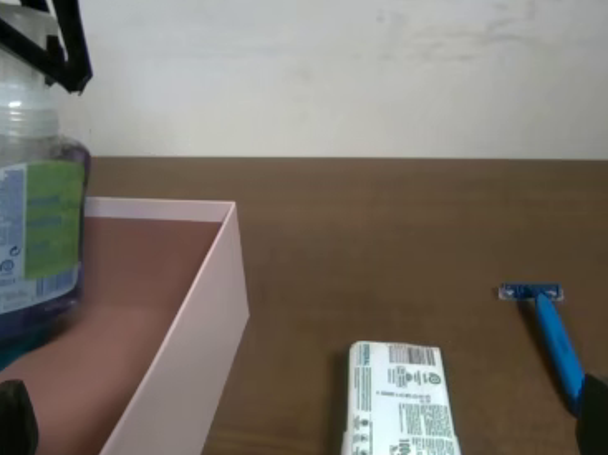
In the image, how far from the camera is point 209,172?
0.605 metres

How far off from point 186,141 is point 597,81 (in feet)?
1.494

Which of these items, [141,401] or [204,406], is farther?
[204,406]

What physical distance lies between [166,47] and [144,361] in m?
0.373

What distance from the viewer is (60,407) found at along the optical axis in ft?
1.048

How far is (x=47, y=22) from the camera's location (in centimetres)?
26.3

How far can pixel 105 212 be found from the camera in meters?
0.353

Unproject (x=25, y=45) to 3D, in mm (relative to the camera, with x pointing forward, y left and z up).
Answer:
(239, 127, 83)

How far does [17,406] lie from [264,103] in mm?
545

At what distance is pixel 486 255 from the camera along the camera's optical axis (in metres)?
0.442

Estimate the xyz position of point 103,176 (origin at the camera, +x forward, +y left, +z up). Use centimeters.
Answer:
(61.0, 23.1, 5.9)

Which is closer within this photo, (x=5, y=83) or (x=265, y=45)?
(x=5, y=83)

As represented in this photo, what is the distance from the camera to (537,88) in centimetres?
56.6

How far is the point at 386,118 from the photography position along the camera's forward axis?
60.0cm

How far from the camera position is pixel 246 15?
1.835 feet

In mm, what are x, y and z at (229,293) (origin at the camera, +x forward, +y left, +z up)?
(331, 46, -41)

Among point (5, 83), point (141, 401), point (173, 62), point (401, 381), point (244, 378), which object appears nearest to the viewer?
point (141, 401)

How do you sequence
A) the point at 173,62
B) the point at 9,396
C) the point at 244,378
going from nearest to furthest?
the point at 9,396 < the point at 244,378 < the point at 173,62

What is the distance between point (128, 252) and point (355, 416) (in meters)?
0.191

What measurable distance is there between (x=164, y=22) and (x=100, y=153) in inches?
7.41

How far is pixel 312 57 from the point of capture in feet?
1.883

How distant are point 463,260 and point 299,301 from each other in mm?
141

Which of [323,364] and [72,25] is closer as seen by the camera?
[72,25]
